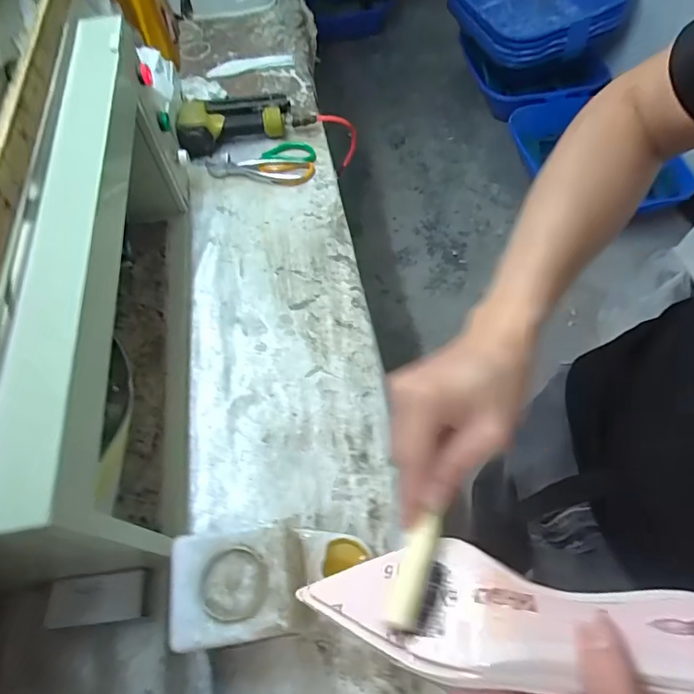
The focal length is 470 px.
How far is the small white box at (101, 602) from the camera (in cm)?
54.1
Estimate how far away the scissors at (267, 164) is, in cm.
90.2
